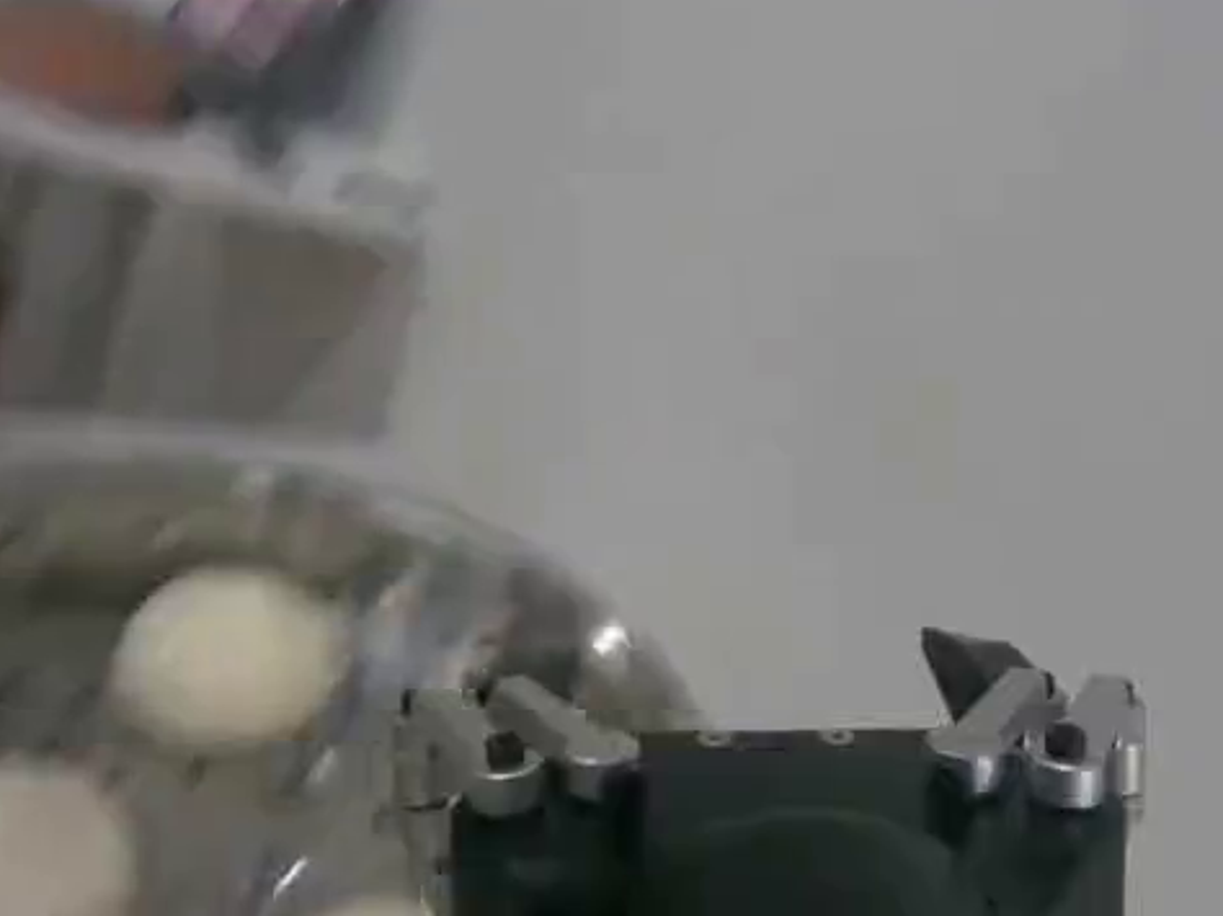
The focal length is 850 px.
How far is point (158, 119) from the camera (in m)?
0.744
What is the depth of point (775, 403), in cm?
57.8
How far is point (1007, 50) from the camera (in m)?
0.484
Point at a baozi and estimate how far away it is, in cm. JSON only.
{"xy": [228, 659], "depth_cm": 30.3}
